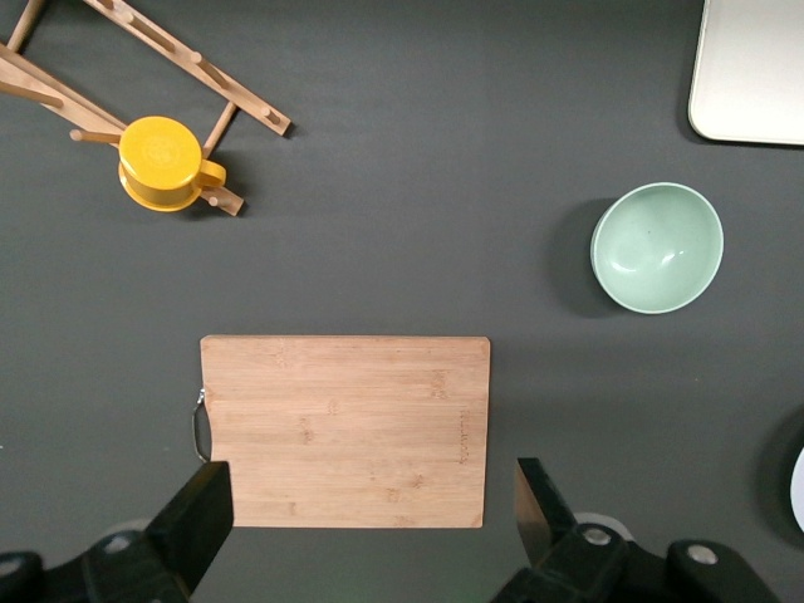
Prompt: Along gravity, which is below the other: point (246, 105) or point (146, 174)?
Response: Point (246, 105).

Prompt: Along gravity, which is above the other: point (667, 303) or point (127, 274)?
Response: Point (667, 303).

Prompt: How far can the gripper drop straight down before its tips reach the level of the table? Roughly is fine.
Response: 402 millimetres.

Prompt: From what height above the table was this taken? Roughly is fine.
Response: 553 millimetres.

